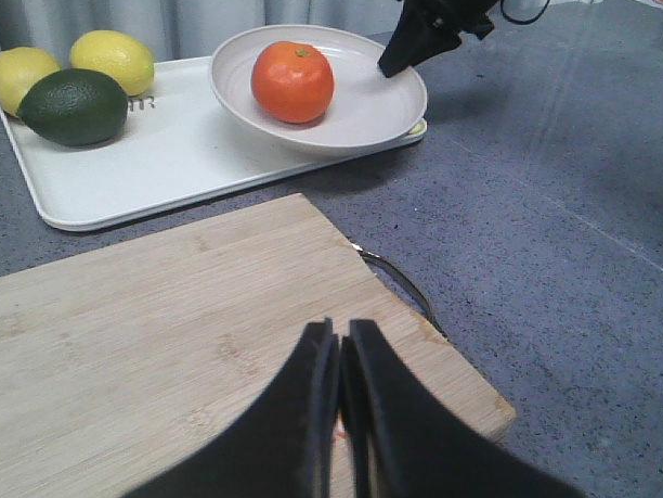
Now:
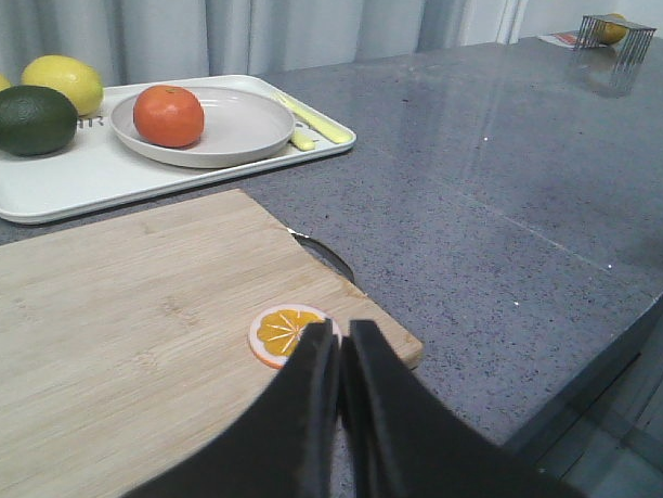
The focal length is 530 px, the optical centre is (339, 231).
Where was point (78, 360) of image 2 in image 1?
[128, 418]
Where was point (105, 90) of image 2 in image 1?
[157, 66]
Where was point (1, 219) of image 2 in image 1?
[47, 225]
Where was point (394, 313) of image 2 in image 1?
[477, 358]
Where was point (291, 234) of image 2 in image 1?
[359, 253]
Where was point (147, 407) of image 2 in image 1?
hidden
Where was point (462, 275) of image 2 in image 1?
[554, 309]
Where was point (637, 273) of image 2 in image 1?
out of view
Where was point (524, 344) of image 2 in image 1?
[632, 406]
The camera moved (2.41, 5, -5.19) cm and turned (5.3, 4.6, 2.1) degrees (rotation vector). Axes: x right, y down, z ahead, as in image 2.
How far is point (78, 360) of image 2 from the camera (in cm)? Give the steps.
In image 1: (128, 418)
Lens distortion: small
Corrected for the turn = (128, 418) rotated by (-5.3, -4.6, -2.1) degrees = (76, 493)
Parallax in y = 493 - 360 = 133 px
Pixels from centre = 493 - 231 = 262 px
Depth = (focal length * move down - pixels from centre * move ahead) / parallax = (530 * 5 - 262 * (-5.19)) / 133 = (2650 - (-1359.78)) / 133 = 4009.78 / 133 = 30.1 cm
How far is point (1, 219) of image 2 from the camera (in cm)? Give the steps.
In image 1: (47, 225)
Lens distortion: small
Corrected for the turn = (47, 225) rotated by (-5.3, -4.6, -2.1) degrees = (-12, 287)
Parallax in y = 287 - 219 = 68 px
Pixels from centre = 287 - 231 = 56 px
Depth = (focal length * move down - pixels from centre * move ahead) / parallax = (530 * 5 - 56 * (-5.19)) / 68 = (2650 - (-290.64)) / 68 = 2940.64 / 68 = 43.2 cm
